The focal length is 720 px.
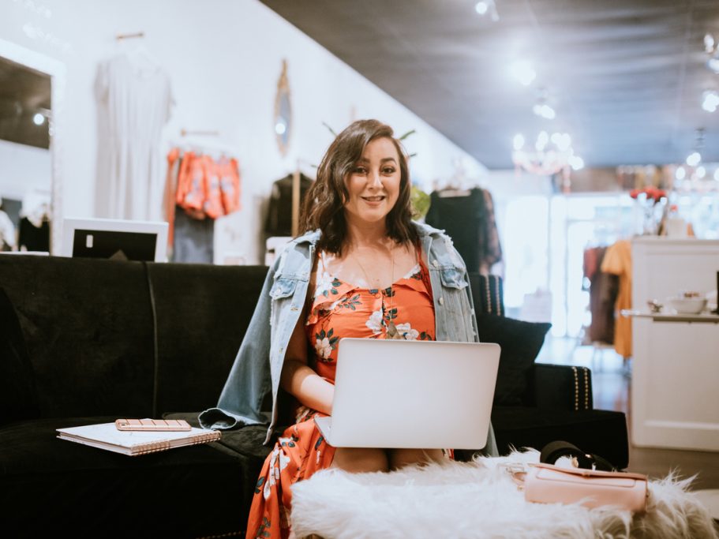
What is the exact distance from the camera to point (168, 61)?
14.7 feet

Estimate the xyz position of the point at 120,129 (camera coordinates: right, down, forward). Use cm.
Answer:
(-133, -78, 403)

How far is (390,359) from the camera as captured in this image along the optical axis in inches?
55.0

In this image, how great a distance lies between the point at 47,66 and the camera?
3.62 m

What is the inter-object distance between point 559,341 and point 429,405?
1059 cm

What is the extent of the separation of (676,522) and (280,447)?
34.7 inches

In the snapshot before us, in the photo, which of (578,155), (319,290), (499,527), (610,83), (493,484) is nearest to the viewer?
(499,527)

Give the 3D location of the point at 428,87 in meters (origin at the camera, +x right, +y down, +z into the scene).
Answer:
(0.75, -1.95, 7.73)

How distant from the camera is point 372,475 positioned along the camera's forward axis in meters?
1.50

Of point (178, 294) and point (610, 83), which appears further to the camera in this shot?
point (610, 83)

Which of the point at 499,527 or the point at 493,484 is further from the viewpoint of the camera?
the point at 493,484

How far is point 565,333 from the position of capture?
12.1m

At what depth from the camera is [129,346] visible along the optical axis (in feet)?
8.59

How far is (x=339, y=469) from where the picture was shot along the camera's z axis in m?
1.49

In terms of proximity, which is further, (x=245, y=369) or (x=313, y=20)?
(x=313, y=20)

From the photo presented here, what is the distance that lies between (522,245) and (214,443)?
38.1ft

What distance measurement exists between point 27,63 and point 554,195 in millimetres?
10769

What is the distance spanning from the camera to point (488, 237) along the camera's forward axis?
624 cm

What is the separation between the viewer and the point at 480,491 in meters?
1.39

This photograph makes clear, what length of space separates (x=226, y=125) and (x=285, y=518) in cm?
383

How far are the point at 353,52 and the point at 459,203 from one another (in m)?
1.71

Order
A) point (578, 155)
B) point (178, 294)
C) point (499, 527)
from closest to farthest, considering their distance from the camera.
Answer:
point (499, 527), point (178, 294), point (578, 155)

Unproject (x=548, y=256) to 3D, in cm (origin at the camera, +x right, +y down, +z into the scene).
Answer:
(339, -24, 1289)
